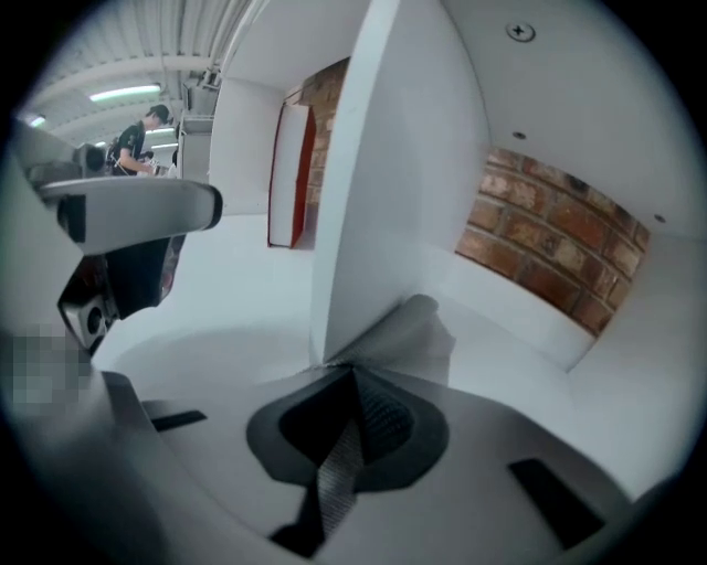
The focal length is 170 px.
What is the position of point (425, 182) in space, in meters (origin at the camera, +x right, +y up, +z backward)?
(0.045, 0.065, -0.093)

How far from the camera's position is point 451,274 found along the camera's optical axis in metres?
0.235

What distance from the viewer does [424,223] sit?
0.113m

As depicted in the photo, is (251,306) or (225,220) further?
(225,220)

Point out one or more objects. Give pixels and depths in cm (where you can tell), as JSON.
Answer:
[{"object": "white upright divider", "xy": [376, 189], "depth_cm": 5.7}, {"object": "person", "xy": [138, 145]}, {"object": "white shelf board", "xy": [519, 332]}, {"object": "grey cloth", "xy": [411, 330]}]

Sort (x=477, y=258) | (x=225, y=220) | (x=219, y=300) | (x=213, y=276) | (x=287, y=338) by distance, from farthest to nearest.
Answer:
(x=225, y=220), (x=477, y=258), (x=213, y=276), (x=219, y=300), (x=287, y=338)

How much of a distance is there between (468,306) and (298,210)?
1.188ft

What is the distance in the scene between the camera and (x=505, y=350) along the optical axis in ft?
0.523

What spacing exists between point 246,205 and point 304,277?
1.780ft

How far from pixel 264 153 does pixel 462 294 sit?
0.765 m

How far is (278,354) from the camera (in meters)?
0.134

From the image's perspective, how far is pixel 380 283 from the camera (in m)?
0.098

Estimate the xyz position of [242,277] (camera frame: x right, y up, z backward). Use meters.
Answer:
(-0.169, 0.008, -0.221)

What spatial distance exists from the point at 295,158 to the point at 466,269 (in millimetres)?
334

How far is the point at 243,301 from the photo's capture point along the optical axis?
180mm

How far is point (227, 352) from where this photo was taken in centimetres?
12.1

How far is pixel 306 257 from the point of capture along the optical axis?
311 mm

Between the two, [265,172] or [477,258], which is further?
[265,172]
